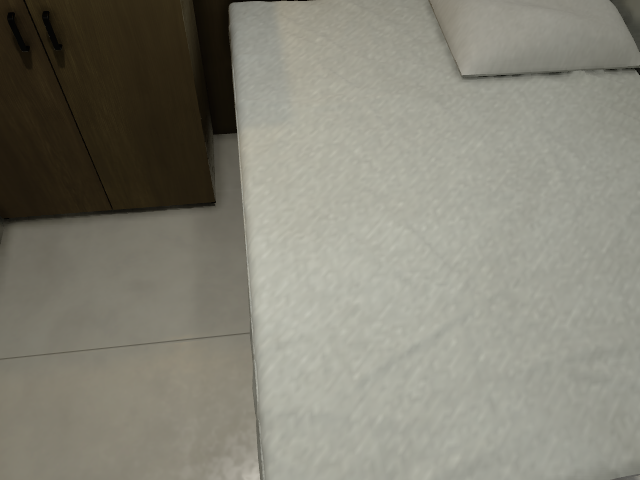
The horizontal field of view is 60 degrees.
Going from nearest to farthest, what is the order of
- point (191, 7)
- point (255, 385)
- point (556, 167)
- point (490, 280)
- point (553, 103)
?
point (255, 385), point (490, 280), point (556, 167), point (553, 103), point (191, 7)

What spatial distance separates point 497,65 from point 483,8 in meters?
0.186

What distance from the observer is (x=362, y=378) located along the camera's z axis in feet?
3.518

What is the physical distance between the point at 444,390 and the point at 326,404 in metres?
0.231

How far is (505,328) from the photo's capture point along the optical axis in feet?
3.782

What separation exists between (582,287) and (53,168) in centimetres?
157.6

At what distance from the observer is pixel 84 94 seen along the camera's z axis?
156.5 centimetres

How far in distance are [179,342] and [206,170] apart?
0.579 meters

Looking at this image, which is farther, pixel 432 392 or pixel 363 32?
pixel 363 32

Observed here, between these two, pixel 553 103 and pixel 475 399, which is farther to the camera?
pixel 553 103

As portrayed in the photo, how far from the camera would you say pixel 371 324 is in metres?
1.146

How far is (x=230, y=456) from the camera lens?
1.552m

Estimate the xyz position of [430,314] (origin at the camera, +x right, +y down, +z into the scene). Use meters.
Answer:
(0.232, 0.157, 1.165)

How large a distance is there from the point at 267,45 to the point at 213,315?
0.860 meters

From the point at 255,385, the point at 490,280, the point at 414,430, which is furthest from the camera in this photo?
the point at 490,280

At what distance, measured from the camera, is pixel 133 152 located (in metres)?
1.772

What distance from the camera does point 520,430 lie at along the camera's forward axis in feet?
3.383

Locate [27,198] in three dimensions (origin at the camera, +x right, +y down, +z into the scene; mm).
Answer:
(-991, -141, 1878)

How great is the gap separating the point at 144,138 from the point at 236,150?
1.762ft

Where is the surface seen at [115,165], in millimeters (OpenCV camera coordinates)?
(-667, -243, 1808)

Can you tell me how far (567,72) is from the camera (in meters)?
1.646

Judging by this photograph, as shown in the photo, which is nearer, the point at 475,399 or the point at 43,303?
the point at 475,399

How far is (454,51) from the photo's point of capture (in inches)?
64.85
